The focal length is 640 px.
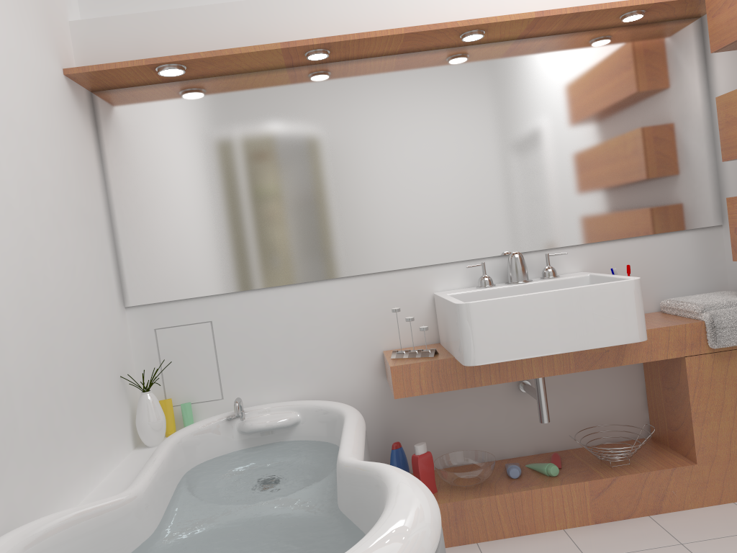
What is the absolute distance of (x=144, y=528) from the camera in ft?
5.83

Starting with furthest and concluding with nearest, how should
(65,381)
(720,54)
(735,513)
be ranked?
(720,54)
(735,513)
(65,381)

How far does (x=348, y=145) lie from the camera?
265 cm

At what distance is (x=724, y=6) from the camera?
90.4 inches

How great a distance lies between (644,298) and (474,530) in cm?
122

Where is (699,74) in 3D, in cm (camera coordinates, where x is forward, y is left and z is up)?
(271, -141, 86)

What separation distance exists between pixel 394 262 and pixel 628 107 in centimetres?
119

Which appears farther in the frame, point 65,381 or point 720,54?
point 720,54

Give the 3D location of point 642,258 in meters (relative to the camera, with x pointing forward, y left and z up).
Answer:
(2.74, -1.18, 0.08)

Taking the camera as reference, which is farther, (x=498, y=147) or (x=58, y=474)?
(x=498, y=147)

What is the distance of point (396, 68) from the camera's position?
8.69 ft

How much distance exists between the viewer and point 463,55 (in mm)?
2661

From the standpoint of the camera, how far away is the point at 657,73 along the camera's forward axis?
8.87 ft

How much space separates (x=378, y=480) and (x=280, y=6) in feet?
6.09

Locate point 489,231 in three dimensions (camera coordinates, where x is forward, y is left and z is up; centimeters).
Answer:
(270, -51, 19)

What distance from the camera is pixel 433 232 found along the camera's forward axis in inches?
106

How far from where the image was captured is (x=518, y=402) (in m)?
2.75

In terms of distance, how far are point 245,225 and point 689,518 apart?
80.5 inches

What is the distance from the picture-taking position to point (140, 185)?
2.62m

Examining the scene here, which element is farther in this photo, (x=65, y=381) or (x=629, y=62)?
(x=629, y=62)

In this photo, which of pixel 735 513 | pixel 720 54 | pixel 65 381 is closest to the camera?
pixel 65 381

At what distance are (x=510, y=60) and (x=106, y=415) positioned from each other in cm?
211

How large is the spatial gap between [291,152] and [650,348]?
5.27 feet
